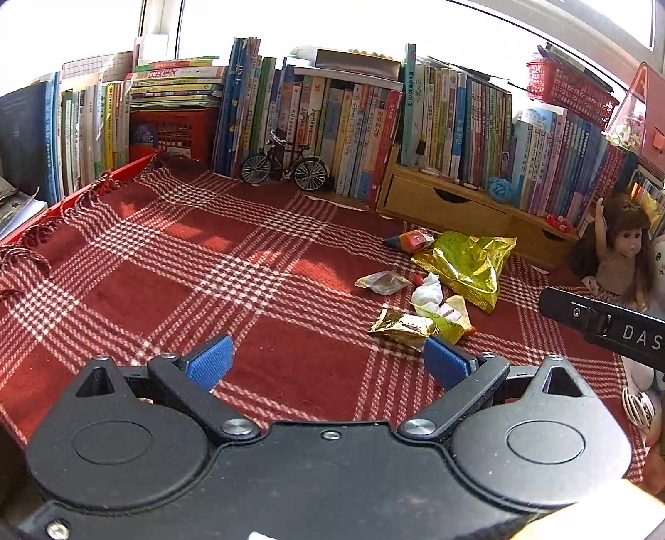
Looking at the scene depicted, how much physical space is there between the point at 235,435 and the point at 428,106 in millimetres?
611

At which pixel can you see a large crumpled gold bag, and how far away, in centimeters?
(470, 262), 44.4 centimeters

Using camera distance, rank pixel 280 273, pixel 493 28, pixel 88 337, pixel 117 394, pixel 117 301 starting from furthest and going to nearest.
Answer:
pixel 493 28, pixel 280 273, pixel 117 301, pixel 88 337, pixel 117 394

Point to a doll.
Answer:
[619,249]

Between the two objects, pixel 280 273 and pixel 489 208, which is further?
pixel 489 208

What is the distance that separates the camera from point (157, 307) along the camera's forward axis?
0.29 meters

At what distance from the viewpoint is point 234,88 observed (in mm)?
513

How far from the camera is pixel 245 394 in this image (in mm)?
241

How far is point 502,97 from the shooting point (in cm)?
47.2

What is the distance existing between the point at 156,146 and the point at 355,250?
0.51 meters

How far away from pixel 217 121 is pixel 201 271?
1.213ft

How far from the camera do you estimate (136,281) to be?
1.034ft

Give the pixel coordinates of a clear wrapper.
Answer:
(382,282)

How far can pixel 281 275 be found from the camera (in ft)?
1.22

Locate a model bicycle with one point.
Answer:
[285, 166]

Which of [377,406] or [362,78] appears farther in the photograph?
[362,78]

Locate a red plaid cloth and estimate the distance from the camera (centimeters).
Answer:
(174, 266), 34.9 centimeters

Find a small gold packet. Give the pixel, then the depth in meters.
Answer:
[401, 326], 0.313 meters

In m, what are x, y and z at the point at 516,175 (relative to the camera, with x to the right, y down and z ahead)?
(0.362, -0.170, 0.513)

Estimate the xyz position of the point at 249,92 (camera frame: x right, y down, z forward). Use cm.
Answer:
(-15.8, -33.0, 52.3)

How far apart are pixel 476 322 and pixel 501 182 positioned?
0.29 meters

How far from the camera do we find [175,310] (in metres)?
0.30

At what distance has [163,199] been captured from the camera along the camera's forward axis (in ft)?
1.56
